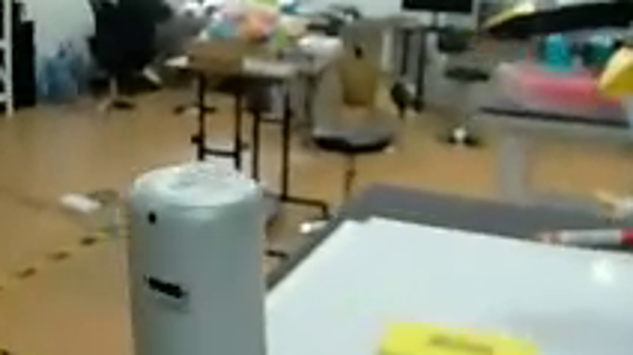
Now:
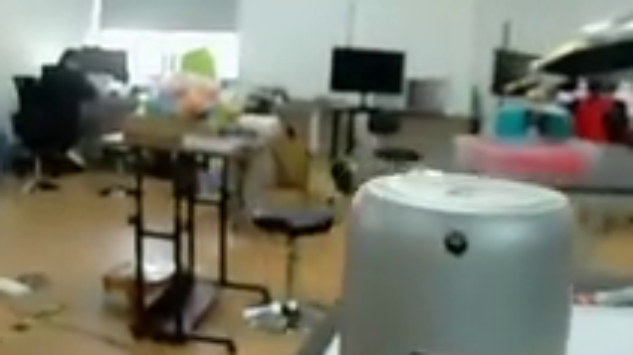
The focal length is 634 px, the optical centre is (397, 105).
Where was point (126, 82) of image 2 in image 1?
[202, 1]
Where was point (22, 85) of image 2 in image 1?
[98, 7]
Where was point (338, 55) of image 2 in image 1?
out of view
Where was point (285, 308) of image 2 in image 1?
hidden
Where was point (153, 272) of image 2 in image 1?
hidden
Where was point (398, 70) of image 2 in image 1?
out of view
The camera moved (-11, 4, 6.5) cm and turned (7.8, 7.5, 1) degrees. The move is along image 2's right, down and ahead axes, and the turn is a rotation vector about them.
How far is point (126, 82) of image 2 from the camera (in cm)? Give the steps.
Match in image 1: (202, 1)
Lens distortion: too large to triangulate
Depth by eye ~ 521.5 cm
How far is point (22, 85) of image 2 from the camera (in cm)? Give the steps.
Match in image 1: (98, 7)
Lens distortion: too large to triangulate
Depth by eye ~ 463.7 cm
